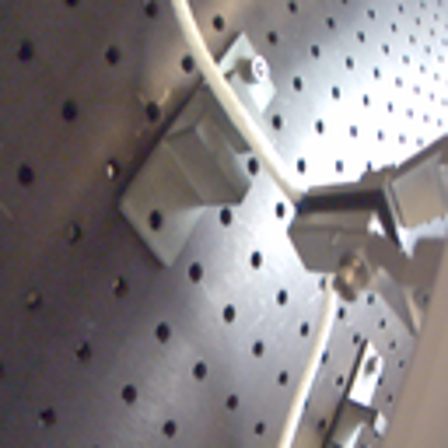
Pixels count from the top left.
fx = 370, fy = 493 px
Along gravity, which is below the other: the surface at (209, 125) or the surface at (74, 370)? The surface at (74, 370)
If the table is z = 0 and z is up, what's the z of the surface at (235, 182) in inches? About 1.1 inches
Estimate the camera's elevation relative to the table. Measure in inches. About 5.5 inches
